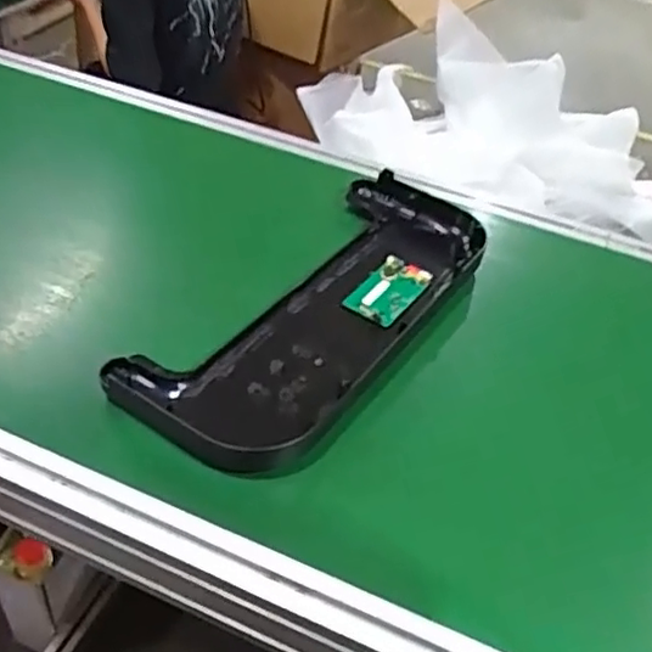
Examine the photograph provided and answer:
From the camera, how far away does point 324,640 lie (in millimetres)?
587

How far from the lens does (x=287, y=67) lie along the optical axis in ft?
5.98

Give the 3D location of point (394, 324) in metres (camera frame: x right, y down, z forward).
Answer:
(0.075, -0.002, 0.825)

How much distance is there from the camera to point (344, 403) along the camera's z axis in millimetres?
700

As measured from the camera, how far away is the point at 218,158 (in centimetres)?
118.6

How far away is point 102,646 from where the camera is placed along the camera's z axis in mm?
1230

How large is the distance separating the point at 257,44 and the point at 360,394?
1301mm

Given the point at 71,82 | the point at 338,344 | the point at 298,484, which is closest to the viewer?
the point at 298,484

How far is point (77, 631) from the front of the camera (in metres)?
1.22

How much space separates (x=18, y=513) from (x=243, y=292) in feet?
2.58

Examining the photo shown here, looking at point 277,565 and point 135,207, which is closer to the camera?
point 277,565

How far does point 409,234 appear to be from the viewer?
3.255 ft

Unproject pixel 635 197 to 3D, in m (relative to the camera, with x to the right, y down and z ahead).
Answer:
(0.586, -0.243, 1.439)

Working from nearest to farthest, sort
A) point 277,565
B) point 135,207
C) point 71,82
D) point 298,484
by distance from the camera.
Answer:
1. point 277,565
2. point 298,484
3. point 71,82
4. point 135,207

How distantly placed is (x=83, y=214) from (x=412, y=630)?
1.04 metres

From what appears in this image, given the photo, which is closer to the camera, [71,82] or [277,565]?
[277,565]

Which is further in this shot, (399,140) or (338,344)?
(399,140)

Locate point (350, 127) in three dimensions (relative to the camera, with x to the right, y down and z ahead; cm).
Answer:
(4.7, -37.8, 143.1)

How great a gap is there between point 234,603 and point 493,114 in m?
1.19

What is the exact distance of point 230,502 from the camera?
686mm

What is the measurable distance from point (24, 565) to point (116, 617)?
0.18 m

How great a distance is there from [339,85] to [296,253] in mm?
485

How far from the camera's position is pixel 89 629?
48.35 inches
